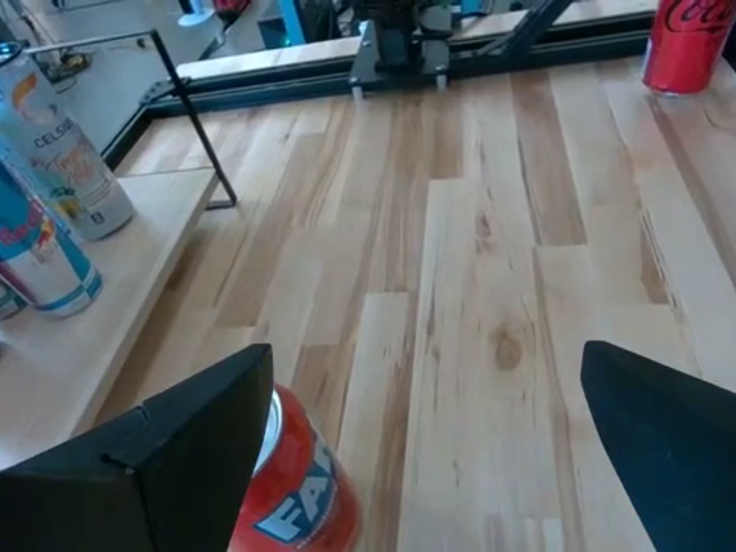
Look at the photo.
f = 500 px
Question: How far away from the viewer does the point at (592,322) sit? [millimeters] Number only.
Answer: 341

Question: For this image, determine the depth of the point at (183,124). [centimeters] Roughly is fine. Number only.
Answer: 71

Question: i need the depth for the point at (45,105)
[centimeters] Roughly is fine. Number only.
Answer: 39

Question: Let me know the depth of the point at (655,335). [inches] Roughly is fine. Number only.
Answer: 13

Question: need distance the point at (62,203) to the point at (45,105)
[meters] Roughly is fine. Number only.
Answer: 0.08

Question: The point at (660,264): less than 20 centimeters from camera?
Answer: Nope.

